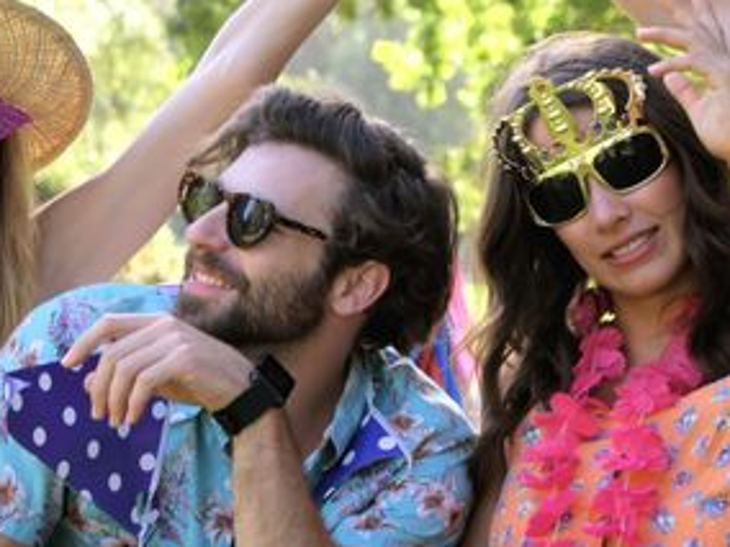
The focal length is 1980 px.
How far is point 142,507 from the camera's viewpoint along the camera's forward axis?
3208 millimetres

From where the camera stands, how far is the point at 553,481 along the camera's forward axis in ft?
10.2

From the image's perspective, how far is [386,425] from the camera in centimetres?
330

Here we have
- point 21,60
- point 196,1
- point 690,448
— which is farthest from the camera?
point 196,1

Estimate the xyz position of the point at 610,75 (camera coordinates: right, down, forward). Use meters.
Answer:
(0.41, -0.33, 3.32)

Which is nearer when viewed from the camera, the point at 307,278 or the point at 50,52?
the point at 307,278

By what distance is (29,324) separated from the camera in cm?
326

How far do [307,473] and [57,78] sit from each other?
46.4 inches

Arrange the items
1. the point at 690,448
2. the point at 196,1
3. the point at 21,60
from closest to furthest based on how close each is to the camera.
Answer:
the point at 690,448 < the point at 21,60 < the point at 196,1

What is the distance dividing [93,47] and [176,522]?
27.8m

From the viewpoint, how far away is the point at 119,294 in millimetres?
3354

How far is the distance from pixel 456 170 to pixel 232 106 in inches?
422

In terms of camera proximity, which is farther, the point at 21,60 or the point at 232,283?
the point at 21,60

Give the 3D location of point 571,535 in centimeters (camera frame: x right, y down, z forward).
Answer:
(32, 41, 306)

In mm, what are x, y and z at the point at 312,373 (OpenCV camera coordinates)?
(-89, 171, 3414)

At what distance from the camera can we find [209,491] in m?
3.27

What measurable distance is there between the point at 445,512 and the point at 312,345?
384 mm

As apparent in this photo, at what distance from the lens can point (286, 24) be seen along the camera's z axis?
4044 mm

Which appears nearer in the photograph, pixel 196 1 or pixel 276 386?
pixel 276 386

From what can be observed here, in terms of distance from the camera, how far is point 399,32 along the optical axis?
57.6 m

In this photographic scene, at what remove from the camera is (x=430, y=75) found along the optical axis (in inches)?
595

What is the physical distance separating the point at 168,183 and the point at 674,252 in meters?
1.14

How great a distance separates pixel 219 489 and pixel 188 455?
2.9 inches
